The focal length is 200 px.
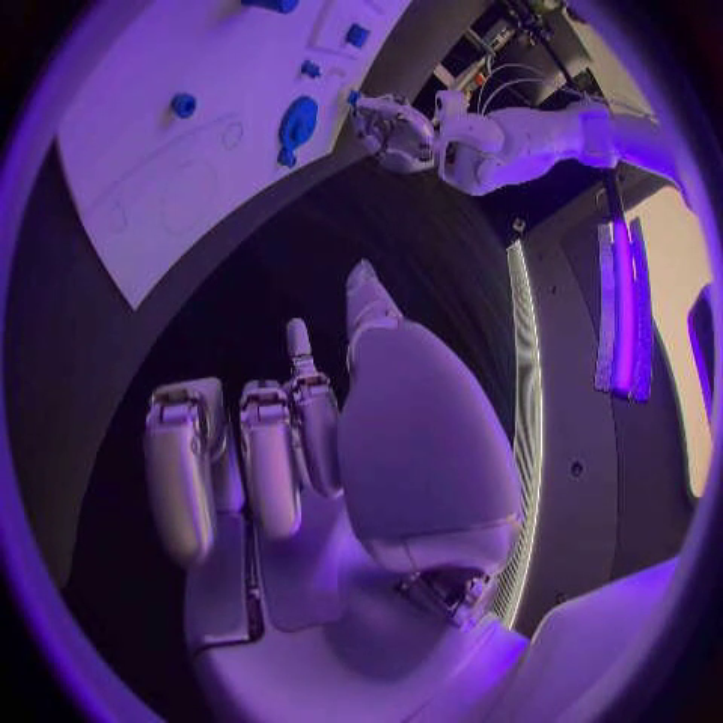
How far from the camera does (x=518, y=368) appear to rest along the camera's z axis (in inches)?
55.25

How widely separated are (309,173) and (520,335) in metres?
2.019

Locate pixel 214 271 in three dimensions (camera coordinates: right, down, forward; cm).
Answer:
(-21.8, -11.1, 25.8)

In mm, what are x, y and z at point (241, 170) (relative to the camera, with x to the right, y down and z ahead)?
(-130, -173, 170)

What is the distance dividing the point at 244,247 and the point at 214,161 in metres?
0.178

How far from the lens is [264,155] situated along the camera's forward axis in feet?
0.606

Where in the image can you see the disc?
[297,122]

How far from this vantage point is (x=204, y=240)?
0.197m

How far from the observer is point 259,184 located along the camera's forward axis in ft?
0.714

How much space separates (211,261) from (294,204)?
0.701 ft

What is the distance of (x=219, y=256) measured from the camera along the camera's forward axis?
25.0 cm

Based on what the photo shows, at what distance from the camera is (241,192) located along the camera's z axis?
0.642ft

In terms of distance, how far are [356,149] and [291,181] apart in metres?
0.263

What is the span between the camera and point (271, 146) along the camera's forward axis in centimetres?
18.4

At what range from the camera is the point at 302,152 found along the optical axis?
247 mm
